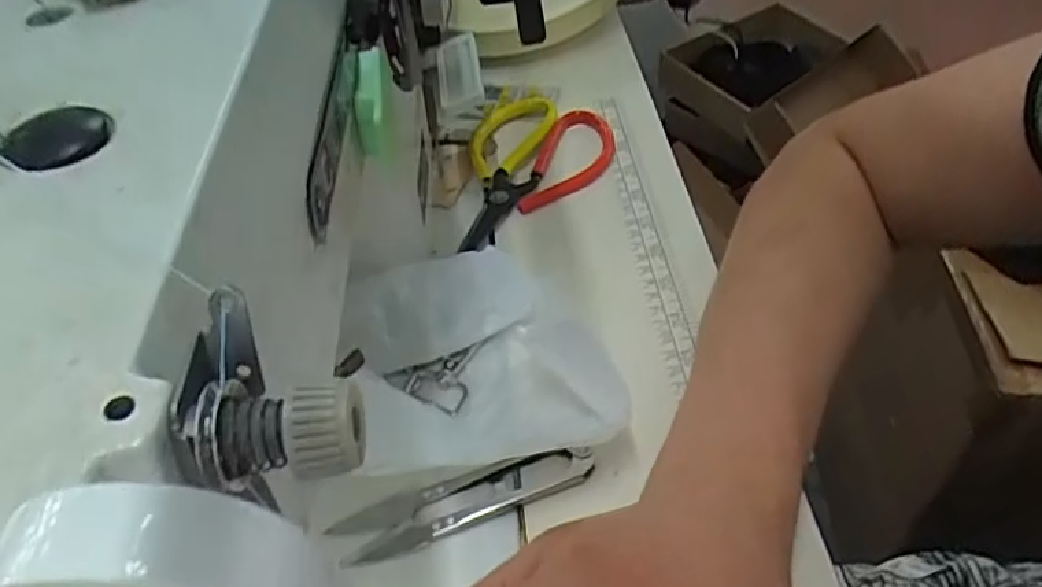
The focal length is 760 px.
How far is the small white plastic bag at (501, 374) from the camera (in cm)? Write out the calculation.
Edge pixels: (352, 379), (597, 338)
True span ≈ 11.8 cm
Span in the image = sqrt((597 - 352)^2 + (379 - 338)^2) = 248 px
Distance = focal length * true span / span in the image = 760 * 11.8 / 248 = 36.2 cm
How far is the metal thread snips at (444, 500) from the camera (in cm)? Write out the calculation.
Edge pixels: (343, 558), (594, 456)
True span ≈ 11.7 cm
Span in the image = sqrt((594 - 343)^2 + (558 - 456)^2) = 271 px
Distance = focal length * true span / span in the image = 760 * 11.7 / 271 = 32.8 cm
